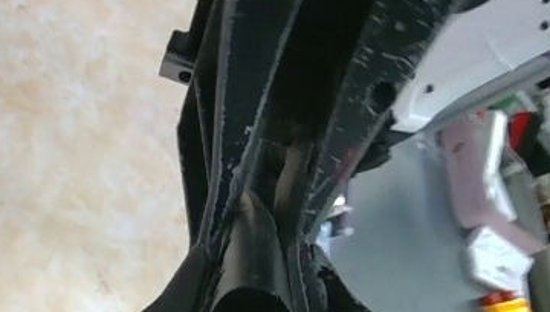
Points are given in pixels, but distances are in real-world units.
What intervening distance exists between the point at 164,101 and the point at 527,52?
1.025 feet

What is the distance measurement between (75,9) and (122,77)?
0.069 meters

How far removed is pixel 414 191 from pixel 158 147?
0.459 meters

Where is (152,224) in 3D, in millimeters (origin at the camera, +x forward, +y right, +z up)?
(533, -100, -55)

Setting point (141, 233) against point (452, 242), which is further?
point (452, 242)

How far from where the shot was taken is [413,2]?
17.4cm

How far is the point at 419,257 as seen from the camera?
85.3 cm

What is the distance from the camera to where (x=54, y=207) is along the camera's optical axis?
0.468 m

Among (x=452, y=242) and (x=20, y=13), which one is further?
(x=452, y=242)

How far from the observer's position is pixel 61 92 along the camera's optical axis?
0.517 meters

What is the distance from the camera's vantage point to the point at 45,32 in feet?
1.738

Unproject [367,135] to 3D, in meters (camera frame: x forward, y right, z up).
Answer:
(0.188, 0.026, 0.006)

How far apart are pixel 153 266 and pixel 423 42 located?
38.0 centimetres

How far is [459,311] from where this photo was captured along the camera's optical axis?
87.5 centimetres

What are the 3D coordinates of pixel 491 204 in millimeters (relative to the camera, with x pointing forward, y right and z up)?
(965, 314, -70)

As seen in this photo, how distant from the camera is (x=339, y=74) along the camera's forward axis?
0.186 m

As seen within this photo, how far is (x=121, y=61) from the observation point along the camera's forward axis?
1.921 ft

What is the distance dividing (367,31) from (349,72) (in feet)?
0.040

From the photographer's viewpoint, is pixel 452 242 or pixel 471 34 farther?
pixel 452 242

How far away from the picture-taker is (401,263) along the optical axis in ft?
2.650

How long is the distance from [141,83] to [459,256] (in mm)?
561
